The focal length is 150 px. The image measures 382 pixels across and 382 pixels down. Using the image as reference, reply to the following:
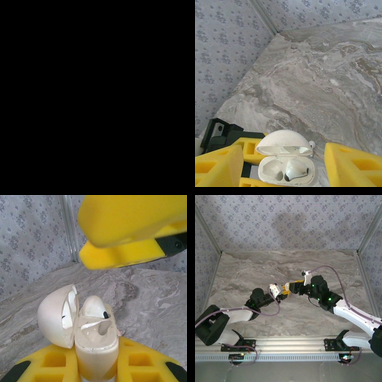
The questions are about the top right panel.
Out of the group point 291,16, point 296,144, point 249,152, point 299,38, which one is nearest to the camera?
point 296,144

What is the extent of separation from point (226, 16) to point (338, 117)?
61.8 cm

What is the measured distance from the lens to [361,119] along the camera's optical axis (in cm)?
32.0

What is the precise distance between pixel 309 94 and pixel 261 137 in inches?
11.84

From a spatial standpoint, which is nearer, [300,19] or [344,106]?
[344,106]

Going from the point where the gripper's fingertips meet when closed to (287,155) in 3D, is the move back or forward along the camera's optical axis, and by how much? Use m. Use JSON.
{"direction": "forward", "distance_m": 0.030}

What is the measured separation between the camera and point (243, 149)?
0.142 m

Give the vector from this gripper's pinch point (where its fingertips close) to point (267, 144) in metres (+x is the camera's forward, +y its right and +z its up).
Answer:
(0.030, -0.014, -0.006)

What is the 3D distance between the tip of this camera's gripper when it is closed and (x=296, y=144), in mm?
22

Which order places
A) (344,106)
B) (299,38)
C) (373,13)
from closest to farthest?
(344,106) → (373,13) → (299,38)

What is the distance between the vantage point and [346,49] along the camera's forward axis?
1.517 feet

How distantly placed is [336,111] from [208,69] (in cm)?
54.9

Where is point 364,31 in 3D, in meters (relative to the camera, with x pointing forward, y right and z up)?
(0.468, 0.231, 0.188)

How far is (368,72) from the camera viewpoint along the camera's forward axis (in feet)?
1.233

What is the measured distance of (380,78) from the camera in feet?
1.152

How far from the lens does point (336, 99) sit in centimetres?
37.7

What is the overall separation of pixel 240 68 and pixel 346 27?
49.2 cm

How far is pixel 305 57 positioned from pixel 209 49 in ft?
1.323

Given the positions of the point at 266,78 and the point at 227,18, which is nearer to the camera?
the point at 266,78

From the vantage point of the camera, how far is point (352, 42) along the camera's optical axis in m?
0.466

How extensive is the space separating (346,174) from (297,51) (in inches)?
22.15

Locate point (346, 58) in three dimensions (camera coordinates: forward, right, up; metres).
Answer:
(0.440, 0.165, 0.100)

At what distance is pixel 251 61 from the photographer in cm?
77.0

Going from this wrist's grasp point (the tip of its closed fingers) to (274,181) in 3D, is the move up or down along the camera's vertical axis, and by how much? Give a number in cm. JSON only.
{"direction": "down", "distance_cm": 3.3}

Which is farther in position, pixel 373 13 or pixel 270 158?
pixel 373 13

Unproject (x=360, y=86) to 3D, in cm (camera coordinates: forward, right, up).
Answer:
(36.6, 17.0, 1.7)

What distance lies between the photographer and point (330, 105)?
0.376 meters
